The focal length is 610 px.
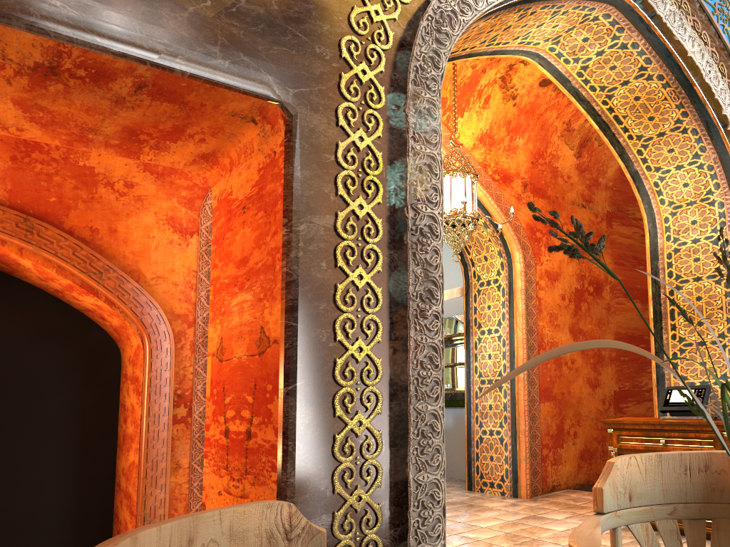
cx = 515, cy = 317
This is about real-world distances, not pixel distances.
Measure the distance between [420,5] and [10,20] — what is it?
1859 mm

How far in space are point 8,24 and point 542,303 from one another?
6.63 metres

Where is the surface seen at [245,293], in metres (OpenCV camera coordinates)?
(-1.33, -0.12, 3.03)

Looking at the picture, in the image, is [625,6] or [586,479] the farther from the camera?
[586,479]

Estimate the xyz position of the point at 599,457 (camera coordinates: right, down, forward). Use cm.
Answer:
(130, 204, 878)

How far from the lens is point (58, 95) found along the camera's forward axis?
2579 mm

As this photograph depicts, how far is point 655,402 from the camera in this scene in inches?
249

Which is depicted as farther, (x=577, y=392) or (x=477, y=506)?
(x=577, y=392)

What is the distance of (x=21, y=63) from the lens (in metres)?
2.33

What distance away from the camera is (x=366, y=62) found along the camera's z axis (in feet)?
10.0

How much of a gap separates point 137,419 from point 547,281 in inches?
201

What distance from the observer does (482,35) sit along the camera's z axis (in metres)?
4.48

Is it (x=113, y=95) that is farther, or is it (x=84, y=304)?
(x=84, y=304)

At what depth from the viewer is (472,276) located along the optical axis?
873 centimetres

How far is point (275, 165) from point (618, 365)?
718 centimetres

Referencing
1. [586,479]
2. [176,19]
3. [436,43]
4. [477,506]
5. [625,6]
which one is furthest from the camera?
[586,479]

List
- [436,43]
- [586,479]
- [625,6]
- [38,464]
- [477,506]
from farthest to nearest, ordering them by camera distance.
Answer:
[586,479]
[477,506]
[38,464]
[625,6]
[436,43]

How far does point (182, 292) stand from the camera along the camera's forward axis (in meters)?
5.31

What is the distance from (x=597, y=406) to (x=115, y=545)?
26.7 ft

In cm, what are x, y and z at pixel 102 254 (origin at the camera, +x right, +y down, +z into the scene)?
(-333, -51, 493)

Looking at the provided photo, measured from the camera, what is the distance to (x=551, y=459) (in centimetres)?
813

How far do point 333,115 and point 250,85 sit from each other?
1.26ft

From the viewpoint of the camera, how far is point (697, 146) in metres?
5.77
